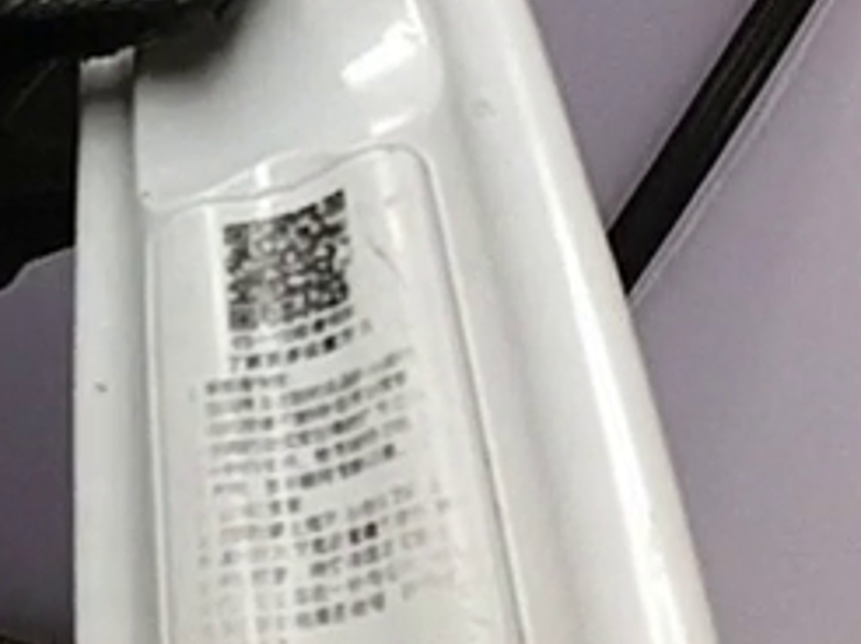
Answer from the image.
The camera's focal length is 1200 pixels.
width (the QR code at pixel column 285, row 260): 1.0 centimetres
